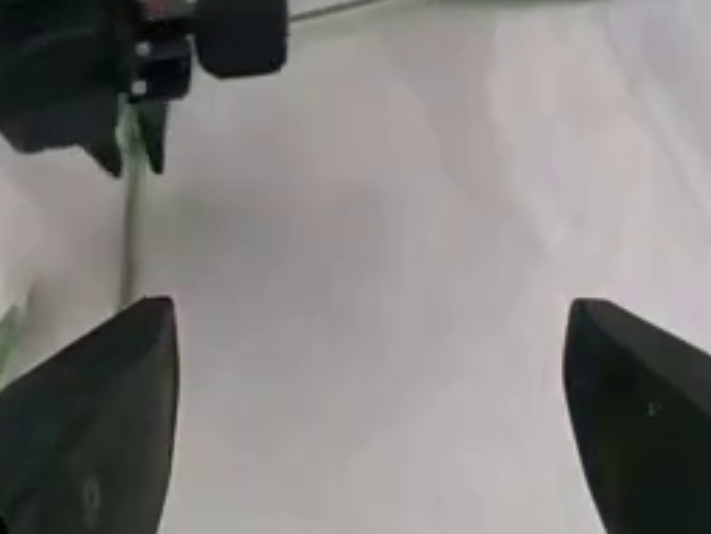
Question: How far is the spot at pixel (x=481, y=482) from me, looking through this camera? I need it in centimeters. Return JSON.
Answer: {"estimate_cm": 33.6}

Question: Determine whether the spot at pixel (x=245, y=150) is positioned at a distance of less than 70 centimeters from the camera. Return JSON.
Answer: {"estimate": true}

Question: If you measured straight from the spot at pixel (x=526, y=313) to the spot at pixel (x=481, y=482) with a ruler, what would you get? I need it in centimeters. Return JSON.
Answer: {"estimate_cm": 7.2}

